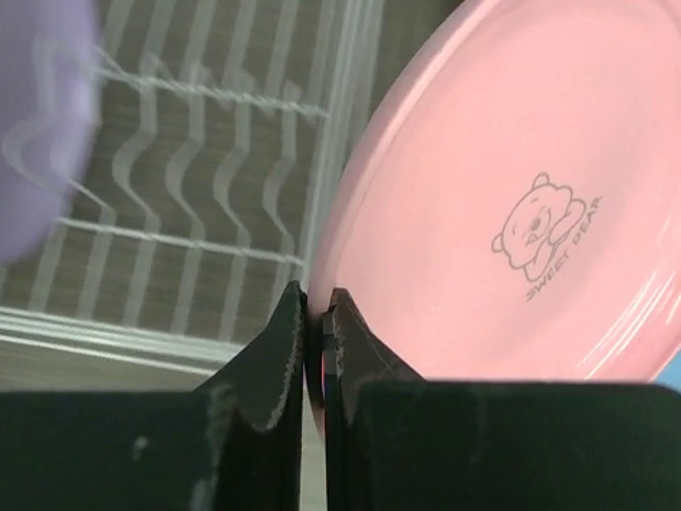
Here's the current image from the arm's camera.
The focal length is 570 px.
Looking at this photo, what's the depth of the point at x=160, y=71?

41.1 centimeters.

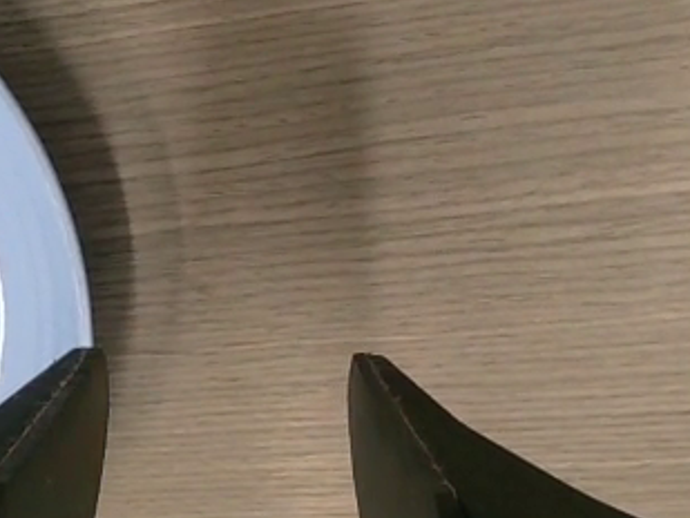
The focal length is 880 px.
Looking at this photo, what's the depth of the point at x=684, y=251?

19.5 centimeters.

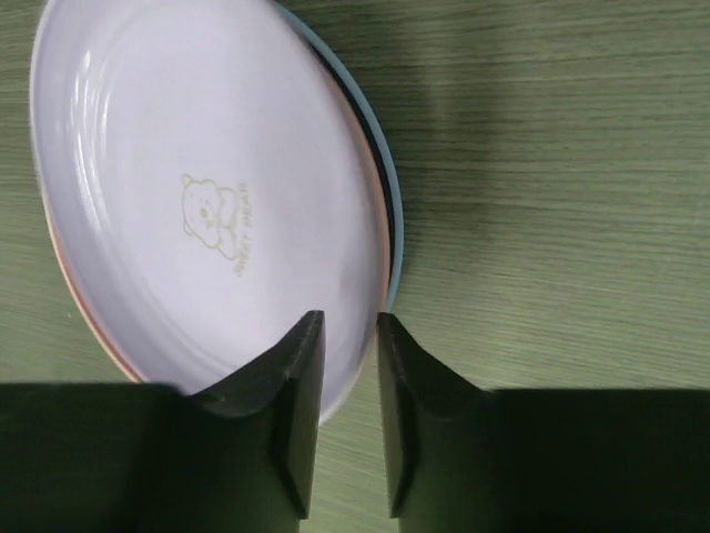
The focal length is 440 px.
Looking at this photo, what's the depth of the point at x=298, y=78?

15.1 centimeters.

